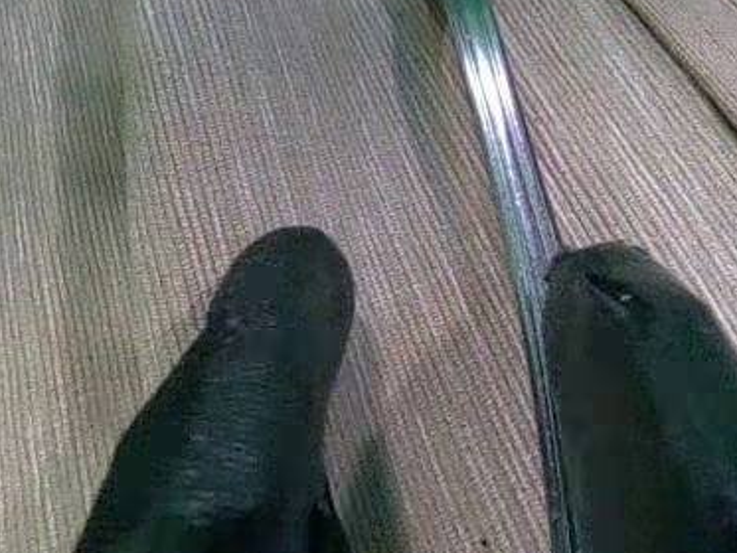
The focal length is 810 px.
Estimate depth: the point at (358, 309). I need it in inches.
4.6 inches.
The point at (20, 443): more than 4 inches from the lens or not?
Yes.
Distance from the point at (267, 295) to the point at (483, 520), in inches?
1.6 inches.
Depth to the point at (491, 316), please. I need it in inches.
4.4 inches.
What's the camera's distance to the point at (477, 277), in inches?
4.5 inches.
